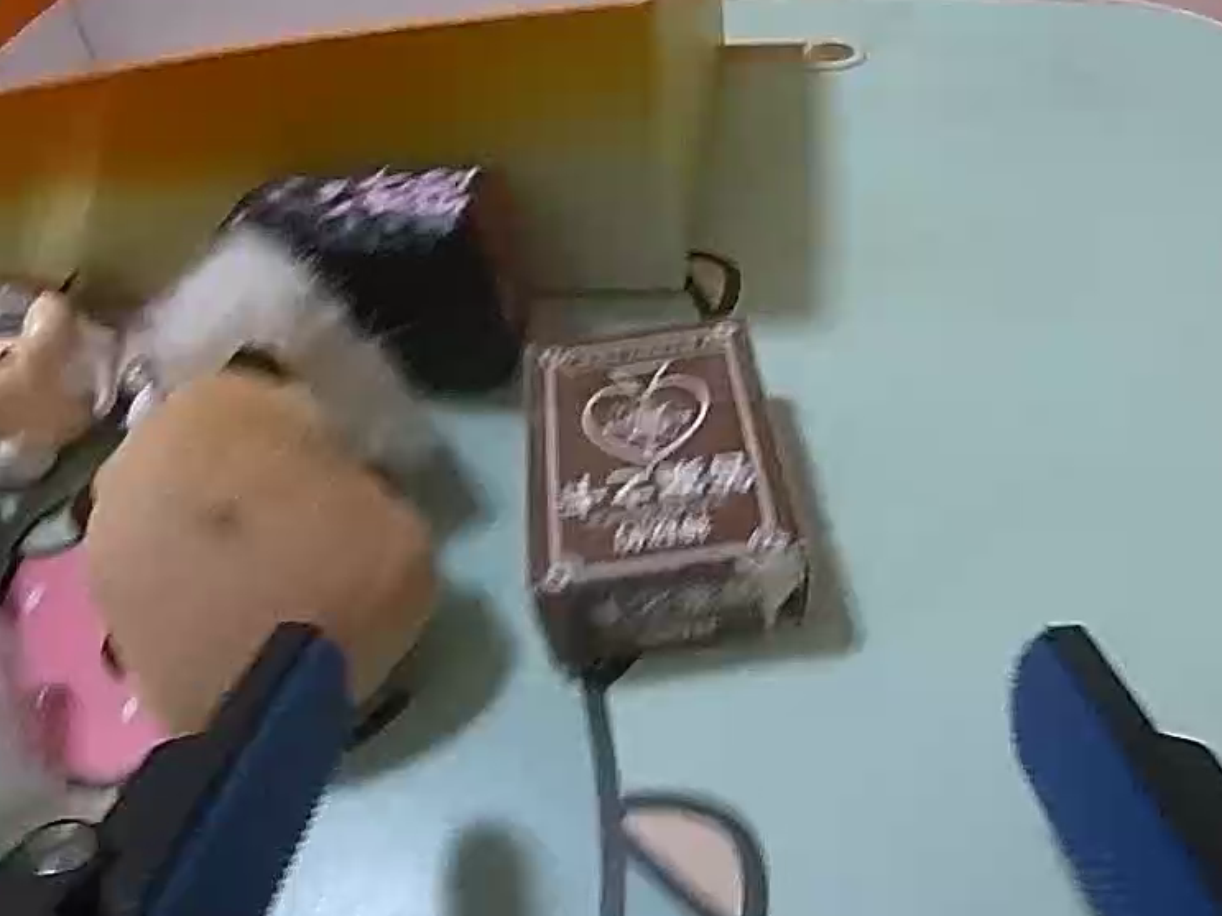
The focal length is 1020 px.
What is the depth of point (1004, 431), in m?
0.174
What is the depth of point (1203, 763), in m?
0.077
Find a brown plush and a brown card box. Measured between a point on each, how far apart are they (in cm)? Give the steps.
Brown plush: pixel (252, 555), depth ≈ 12.5 cm
Brown card box: pixel (661, 487), depth ≈ 14.5 cm
Difference in the image plane ≈ 5.5 cm
Depth difference = 14.5 - 12.5 = 2.0 cm
Total distance = √(difference in the image plane² + depth difference²) = √(5.5² + 2.0²) = 5.9 cm
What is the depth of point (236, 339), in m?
0.143
